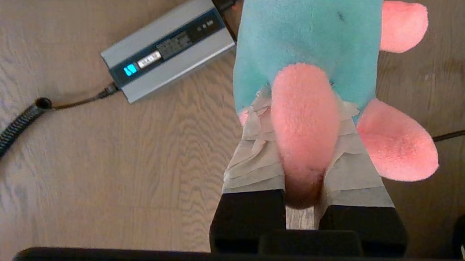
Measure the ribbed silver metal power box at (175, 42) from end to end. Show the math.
True span: about 22.1 cm
Edge pixels: (113, 78), (221, 17)
Span in pixels = sqrt((221 - 113)^2 + (78 - 17)^2) = 124 px
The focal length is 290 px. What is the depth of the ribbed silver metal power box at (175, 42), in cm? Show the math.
Distance from the camera = focal length * true span / span in pixels = 290 * 22.1 / 124 = 51.7 cm
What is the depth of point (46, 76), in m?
0.577
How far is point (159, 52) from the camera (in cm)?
50.6
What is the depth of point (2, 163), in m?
0.616
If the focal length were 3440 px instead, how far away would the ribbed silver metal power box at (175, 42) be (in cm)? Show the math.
Distance from the camera = focal length * true span / span in pixels = 3440 * 22.1 / 124 = 613.1 cm
